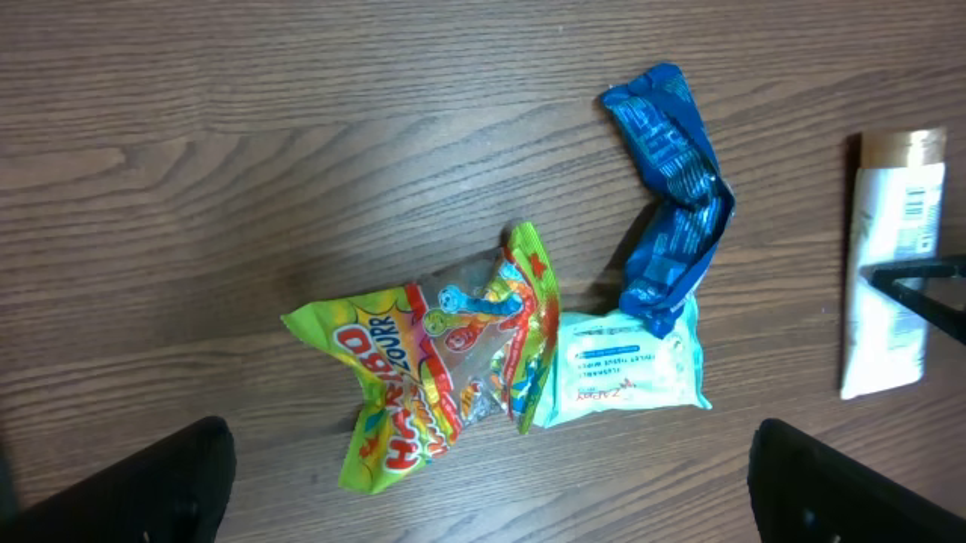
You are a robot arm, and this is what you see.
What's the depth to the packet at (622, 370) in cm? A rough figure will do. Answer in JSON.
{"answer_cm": 33}
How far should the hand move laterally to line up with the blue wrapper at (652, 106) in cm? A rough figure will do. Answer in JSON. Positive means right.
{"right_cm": 11}
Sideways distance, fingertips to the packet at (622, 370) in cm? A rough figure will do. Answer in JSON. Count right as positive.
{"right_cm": 9}
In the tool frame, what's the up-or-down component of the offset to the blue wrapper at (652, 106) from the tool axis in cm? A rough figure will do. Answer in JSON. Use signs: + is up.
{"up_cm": 3}
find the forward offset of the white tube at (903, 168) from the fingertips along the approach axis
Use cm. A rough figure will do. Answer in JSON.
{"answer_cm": 27}
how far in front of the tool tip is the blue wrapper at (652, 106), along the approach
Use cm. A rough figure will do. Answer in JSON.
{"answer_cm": 26}
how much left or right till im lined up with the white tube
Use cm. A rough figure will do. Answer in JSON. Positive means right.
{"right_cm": 30}
